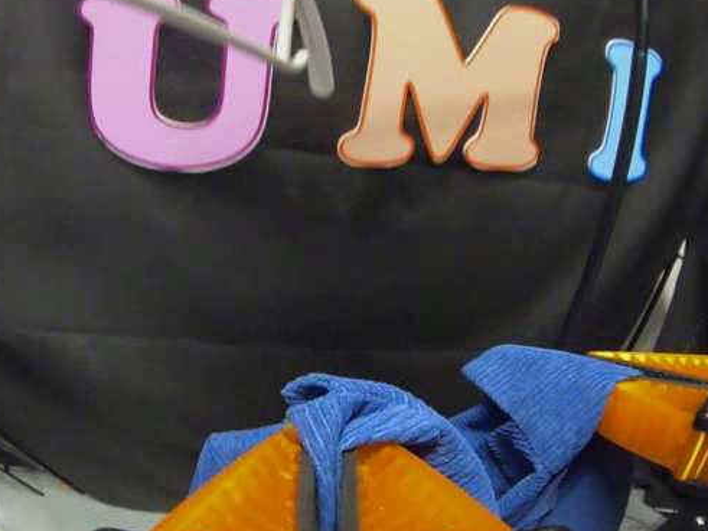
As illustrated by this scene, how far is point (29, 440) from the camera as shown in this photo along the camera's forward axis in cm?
74.7

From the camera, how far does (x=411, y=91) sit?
0.607 m

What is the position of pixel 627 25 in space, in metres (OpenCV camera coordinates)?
(0.516, -0.475, 0.624)

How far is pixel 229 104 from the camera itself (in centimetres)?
57.8

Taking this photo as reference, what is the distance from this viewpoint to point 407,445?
143 millimetres

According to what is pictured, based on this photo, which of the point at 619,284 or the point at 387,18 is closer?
the point at 387,18

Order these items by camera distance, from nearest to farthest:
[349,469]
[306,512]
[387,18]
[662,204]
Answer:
[306,512]
[349,469]
[387,18]
[662,204]

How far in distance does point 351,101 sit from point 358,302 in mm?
362

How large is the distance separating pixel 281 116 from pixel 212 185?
0.150 m

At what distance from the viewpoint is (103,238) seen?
0.623m

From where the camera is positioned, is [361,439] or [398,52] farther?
[398,52]

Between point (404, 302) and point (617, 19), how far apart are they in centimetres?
70.1

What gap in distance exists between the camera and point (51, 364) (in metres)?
0.685

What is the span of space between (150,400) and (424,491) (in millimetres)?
798

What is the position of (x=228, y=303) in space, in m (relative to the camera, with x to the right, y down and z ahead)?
(-0.199, 0.072, 0.717)

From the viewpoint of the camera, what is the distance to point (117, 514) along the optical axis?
0.865 metres

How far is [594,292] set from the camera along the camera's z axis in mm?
764

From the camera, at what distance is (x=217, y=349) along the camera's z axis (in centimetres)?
75.1

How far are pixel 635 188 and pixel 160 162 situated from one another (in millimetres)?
813

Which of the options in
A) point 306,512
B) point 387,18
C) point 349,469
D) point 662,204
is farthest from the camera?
point 662,204

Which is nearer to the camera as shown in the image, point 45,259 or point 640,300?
point 45,259

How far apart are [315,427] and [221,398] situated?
2.457ft

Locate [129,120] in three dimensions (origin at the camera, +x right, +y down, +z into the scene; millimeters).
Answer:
(-315, -224, 558)
